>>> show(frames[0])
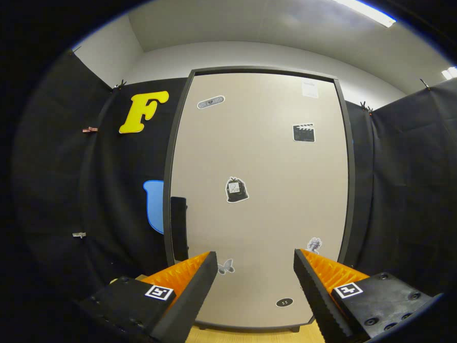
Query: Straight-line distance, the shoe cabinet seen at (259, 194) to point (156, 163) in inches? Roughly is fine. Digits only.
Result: 27
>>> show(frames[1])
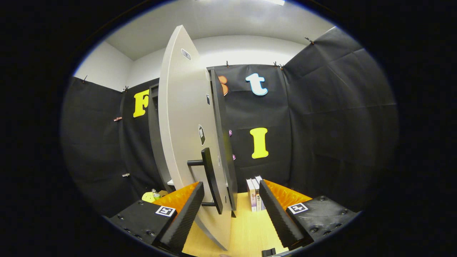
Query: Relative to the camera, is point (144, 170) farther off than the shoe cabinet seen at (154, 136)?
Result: Yes.
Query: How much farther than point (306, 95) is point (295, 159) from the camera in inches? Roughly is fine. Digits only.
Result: 8
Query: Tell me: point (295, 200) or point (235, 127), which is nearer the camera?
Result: point (295, 200)
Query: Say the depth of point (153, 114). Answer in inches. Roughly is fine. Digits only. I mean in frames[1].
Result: 21
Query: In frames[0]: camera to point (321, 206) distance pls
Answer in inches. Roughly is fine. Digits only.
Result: 12
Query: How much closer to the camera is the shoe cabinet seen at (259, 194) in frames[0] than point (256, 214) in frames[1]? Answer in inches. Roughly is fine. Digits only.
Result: 9
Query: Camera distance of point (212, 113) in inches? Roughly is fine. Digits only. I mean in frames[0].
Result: 14
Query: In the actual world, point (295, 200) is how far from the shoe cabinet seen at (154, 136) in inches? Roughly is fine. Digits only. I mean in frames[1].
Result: 25
